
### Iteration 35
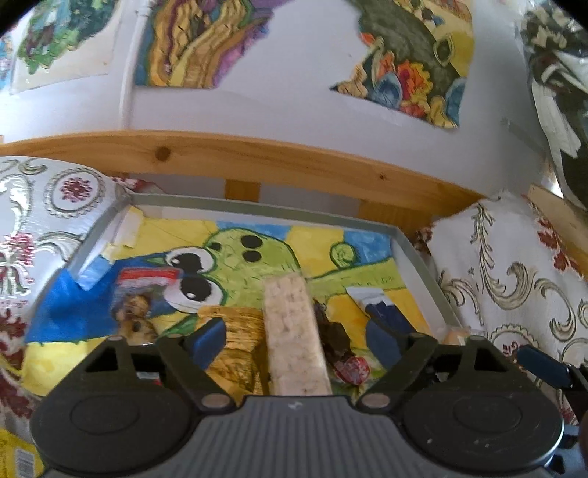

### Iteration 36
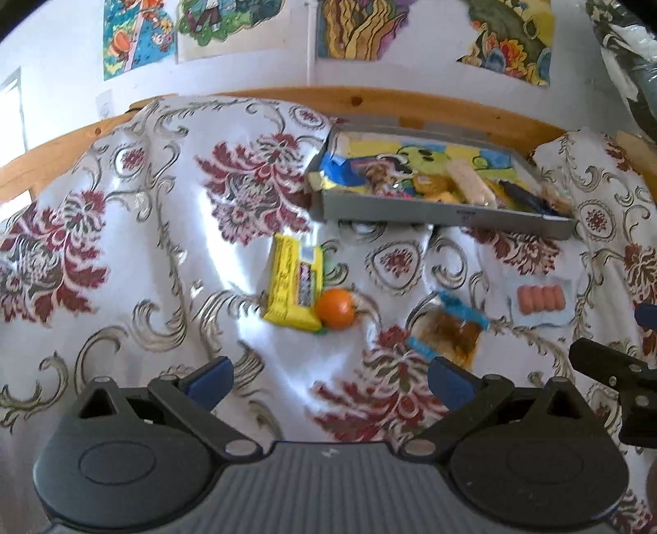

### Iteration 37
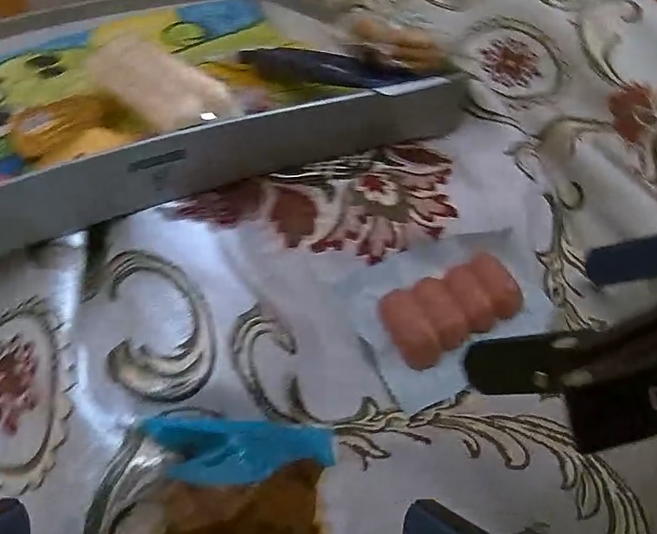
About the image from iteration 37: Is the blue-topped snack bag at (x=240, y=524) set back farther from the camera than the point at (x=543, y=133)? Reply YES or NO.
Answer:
NO
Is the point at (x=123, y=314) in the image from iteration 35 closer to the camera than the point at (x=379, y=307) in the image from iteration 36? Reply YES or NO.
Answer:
YES
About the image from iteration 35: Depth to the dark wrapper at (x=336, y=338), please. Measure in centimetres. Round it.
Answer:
22 centimeters
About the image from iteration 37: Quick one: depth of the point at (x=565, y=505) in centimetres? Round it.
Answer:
18 centimeters
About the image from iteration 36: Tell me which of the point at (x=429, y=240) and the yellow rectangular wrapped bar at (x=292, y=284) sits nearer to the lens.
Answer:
the yellow rectangular wrapped bar at (x=292, y=284)
